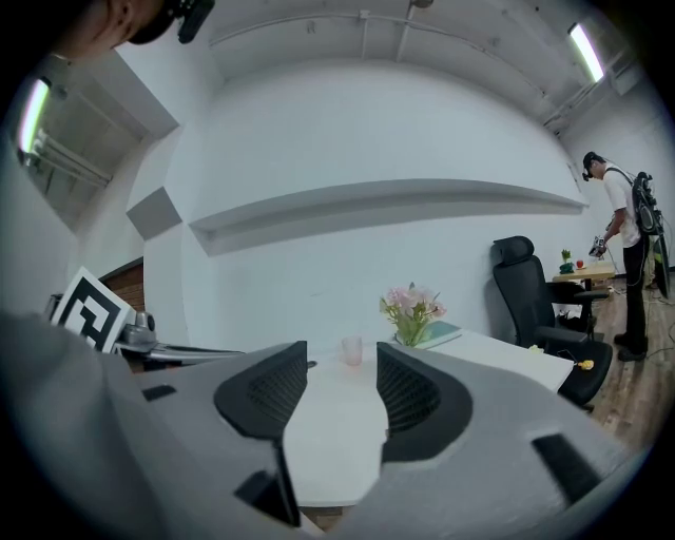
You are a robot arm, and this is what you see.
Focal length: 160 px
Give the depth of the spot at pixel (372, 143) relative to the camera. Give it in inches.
27.1 in
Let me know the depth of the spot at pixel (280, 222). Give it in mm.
801 mm
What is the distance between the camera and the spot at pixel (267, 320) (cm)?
73.4 cm
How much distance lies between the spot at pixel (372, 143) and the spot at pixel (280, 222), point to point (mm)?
634 mm
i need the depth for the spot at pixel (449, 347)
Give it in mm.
501 mm
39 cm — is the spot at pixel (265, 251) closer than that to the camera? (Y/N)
N
